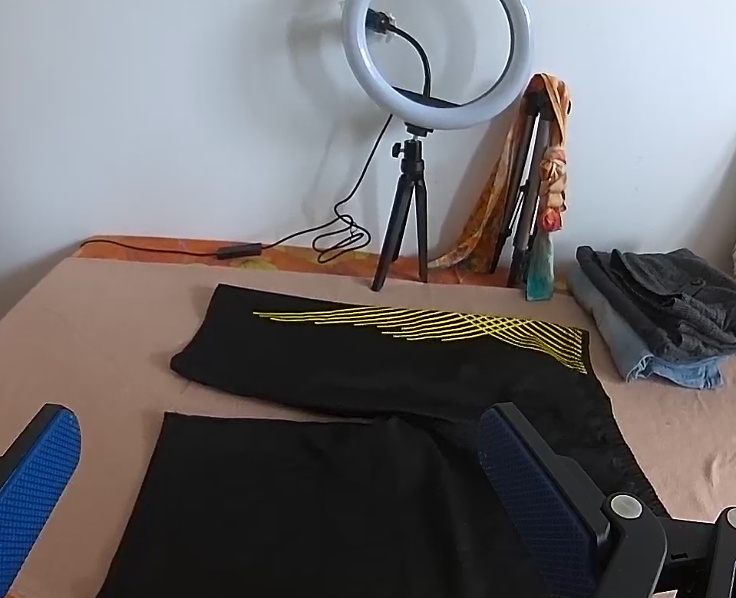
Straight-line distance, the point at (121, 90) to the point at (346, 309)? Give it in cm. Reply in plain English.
Somewhere around 48.4 cm.
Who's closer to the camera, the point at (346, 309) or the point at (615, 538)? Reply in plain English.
Looks like the point at (615, 538).
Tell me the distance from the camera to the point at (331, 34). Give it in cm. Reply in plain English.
That's 60.2 cm.
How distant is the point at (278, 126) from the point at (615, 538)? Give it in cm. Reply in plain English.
My estimate is 69.0 cm.
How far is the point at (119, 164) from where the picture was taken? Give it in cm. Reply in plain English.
66.5 cm, roughly.
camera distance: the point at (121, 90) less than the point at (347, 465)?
no
